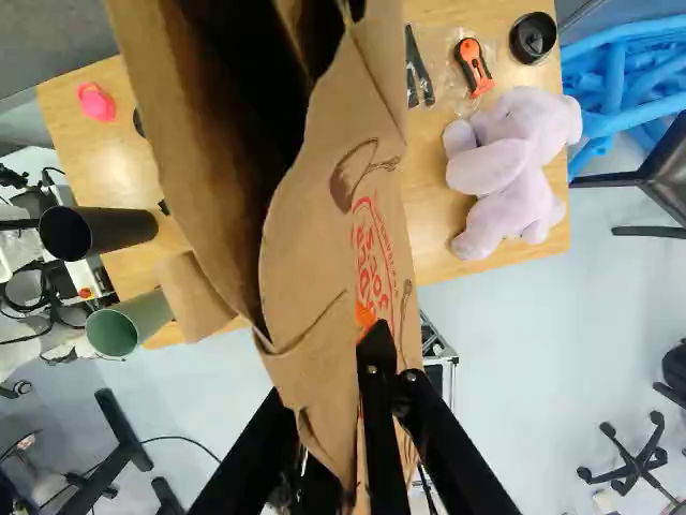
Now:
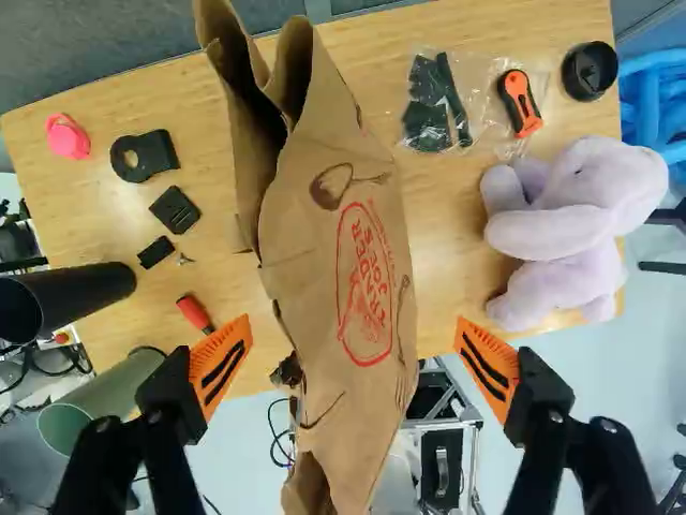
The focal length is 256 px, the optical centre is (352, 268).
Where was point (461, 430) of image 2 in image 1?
[440, 366]
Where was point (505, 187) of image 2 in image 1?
[461, 136]
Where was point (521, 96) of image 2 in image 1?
[474, 60]
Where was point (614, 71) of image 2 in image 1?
[554, 37]
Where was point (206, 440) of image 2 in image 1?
[214, 403]
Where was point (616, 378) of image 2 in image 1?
[593, 338]
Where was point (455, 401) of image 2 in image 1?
[436, 346]
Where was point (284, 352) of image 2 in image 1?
hidden
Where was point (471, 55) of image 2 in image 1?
[431, 26]
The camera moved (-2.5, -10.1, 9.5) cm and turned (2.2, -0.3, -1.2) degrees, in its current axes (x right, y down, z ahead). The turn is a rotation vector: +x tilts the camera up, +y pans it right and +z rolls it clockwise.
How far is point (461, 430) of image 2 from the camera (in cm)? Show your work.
Same point in image 1: (440, 366)
Lens distortion: small
Corrected for the turn = (440, 366) rotated by (-2.2, 0.3, 1.2) degrees = (441, 380)
Parallax in y = 380 - 430 = -50 px
Pixels from centre = 380 - 268 = 112 px
Depth = (focal length * move down - pixels from centre * move ahead) / parallax = (256 * (-10.1) - 112 * 9.5) / (-50) = (-2585.6 - 1064) / (-50) = -3649.6 / (-50) = 73.0 cm
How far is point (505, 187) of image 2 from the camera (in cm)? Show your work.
Same point in image 1: (461, 136)
Lens distortion: small
Corrected for the turn = (461, 136) rotated by (-2.2, 0.3, 1.2) degrees = (463, 150)
Parallax in x = 463 - 505 = -42 px
Pixels from centre = 463 - 352 = 111 px
Depth = (focal length * move right - pixels from centre * move ahead) / parallax = (256 * (-2.5) - 111 * 9.5) / (-42) = (-640 - 1054.5) / (-42) = -1694.5 / (-42) = 40.3 cm
